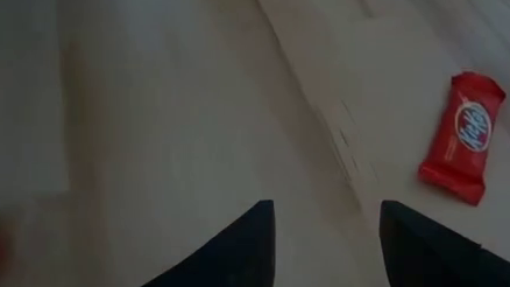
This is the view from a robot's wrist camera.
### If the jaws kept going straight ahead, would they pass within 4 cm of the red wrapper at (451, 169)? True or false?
false

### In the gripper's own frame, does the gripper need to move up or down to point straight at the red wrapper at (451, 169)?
Move down.

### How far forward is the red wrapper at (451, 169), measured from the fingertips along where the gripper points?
The red wrapper at (451, 169): 3.7 in.

